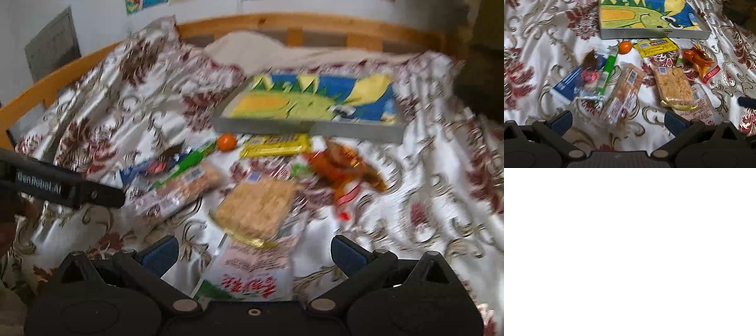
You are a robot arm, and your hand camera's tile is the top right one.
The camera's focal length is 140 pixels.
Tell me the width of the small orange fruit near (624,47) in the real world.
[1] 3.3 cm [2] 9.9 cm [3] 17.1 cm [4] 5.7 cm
[1] 3.3 cm
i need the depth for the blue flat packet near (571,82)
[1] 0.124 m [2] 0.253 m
[2] 0.253 m
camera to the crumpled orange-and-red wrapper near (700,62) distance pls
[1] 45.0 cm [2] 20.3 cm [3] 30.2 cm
[3] 30.2 cm
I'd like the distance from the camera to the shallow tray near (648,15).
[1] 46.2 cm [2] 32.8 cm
[1] 46.2 cm
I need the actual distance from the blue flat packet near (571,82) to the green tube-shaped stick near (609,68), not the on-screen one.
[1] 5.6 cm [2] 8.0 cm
[2] 8.0 cm
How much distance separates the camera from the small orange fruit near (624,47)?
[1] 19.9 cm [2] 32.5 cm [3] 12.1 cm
[2] 32.5 cm
